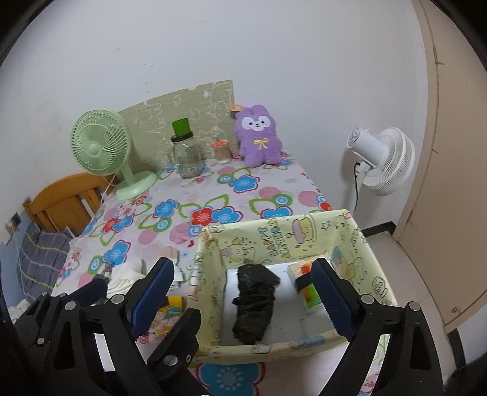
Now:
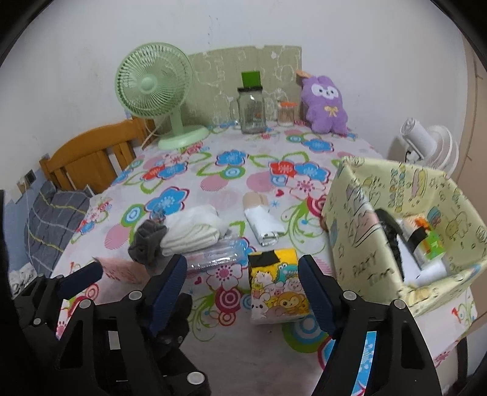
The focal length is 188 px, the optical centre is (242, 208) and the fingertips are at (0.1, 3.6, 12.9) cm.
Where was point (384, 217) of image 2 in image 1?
[251, 271]
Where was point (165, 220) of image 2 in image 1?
[112, 271]
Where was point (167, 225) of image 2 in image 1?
[111, 276]
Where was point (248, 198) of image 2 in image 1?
[163, 252]
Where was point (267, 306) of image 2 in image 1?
[157, 334]
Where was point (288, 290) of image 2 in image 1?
[170, 324]
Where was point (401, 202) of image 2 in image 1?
[286, 250]
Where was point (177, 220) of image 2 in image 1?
[115, 274]
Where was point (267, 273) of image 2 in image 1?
[161, 312]
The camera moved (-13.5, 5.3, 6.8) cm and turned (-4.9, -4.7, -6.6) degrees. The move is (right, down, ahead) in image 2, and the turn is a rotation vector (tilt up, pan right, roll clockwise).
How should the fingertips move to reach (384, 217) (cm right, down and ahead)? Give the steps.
Match in image 1: (251, 271)
Lens distortion: too large to triangulate
Depth ≈ 16.2 cm
Right of the camera ≈ 15.6 cm
Down from the camera ≈ 1.0 cm
From the fingertips = (right, down, depth) - fingertips = (15.6, 1.0, 16.2) - (0.1, 3.6, 12.9) = (15.5, -2.6, 3.3) cm
If I closed now, would that point be between the fingertips? no
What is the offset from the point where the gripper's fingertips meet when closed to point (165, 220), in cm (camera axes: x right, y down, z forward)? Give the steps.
Match in image 1: (112, 271)
Lens distortion: too large to triangulate
Depth ≈ 26.6 cm
Right of the camera ≈ -11.6 cm
Down from the camera ≈ 1.7 cm
From the fingertips = (right, down, depth) - fingertips = (-11.6, 1.7, 26.6) - (0.1, 3.6, 12.9) = (-11.7, -1.9, 13.7) cm
If I closed now, would that point be between the fingertips? no
